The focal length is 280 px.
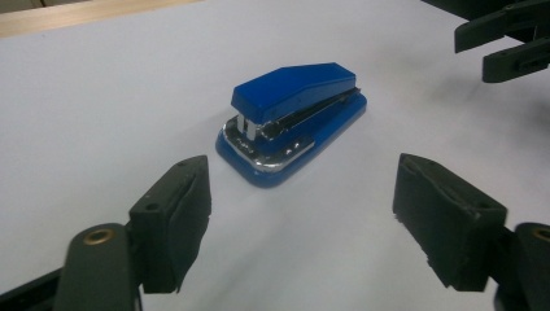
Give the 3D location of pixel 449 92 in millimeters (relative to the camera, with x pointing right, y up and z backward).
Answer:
(183, 66, -294)

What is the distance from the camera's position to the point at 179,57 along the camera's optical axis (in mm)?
268

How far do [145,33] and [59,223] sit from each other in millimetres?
214

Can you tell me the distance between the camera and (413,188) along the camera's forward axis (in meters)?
0.09

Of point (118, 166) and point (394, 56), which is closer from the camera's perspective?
point (118, 166)

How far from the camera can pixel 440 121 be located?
0.851ft

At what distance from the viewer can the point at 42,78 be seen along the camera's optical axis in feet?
0.73

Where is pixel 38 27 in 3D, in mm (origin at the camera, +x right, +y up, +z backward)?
(-255, 138, -301)

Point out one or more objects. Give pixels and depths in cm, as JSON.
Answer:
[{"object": "stapler", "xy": [292, 119], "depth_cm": 19.2}]

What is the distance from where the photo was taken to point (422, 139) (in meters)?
0.24

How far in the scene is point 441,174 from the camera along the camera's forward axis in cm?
8.3

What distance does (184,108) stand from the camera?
22.4cm

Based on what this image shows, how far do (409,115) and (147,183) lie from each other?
0.740 feet

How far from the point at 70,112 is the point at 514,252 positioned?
0.25m

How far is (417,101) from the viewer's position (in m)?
0.28

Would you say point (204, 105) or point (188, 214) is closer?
point (188, 214)

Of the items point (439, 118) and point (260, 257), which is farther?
point (439, 118)

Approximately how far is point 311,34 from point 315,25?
0.03m
